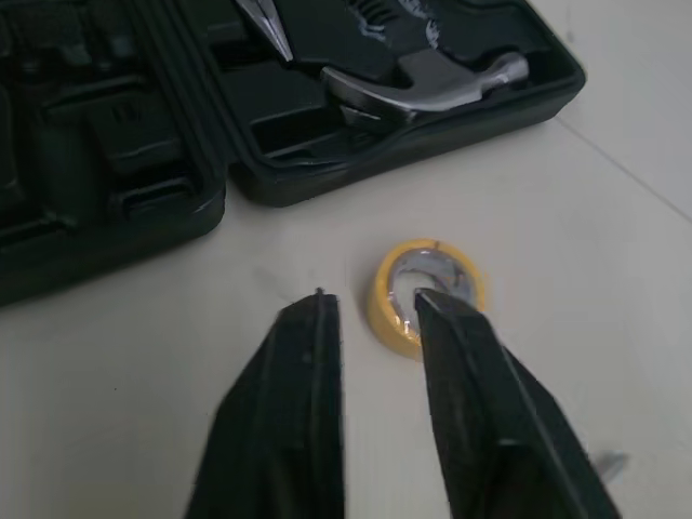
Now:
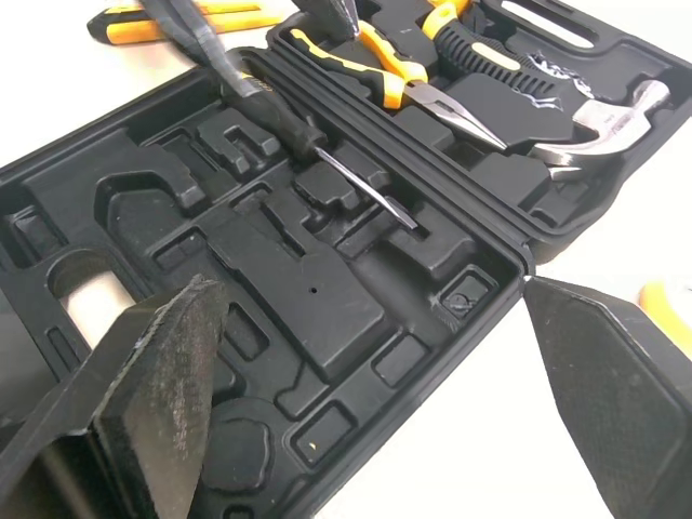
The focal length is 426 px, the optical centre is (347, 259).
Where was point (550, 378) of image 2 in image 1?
on the gripper
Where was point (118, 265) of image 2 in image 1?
out of view
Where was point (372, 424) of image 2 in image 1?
out of view
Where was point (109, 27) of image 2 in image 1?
out of view
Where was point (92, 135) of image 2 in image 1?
out of view
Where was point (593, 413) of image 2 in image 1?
on the gripper
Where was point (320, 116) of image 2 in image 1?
out of view
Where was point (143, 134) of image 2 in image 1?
out of view
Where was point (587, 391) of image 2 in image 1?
on the gripper
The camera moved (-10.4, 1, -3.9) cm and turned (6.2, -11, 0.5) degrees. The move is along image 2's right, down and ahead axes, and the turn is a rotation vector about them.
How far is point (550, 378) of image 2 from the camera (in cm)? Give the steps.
Same point in image 1: it moves with the camera, so can't triangulate
Depth by eye ~ 8.8 cm
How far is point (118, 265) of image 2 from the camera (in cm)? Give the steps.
Same point in image 1: out of view, so can't triangulate
Depth by eye ~ 20.2 cm
